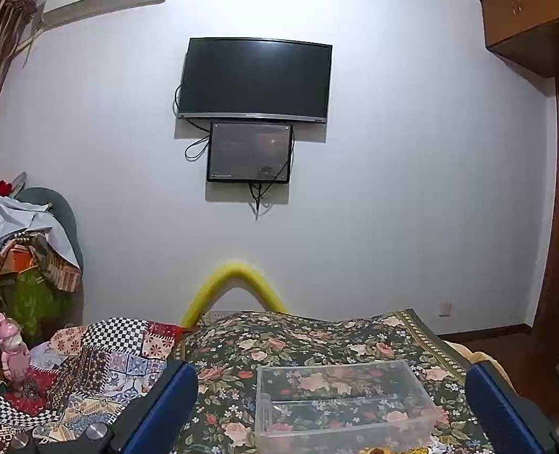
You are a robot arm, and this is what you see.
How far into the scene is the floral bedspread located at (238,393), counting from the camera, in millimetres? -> About 511 millimetres.
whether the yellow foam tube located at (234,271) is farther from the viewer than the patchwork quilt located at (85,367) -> Yep.
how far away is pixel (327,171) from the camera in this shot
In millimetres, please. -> It's 1624 millimetres away.
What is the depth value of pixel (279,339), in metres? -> Estimated at 0.722 metres.
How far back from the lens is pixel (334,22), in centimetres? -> Its depth is about 152.1 centimetres.
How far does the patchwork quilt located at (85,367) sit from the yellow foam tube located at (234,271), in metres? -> I'd say 0.905 metres.
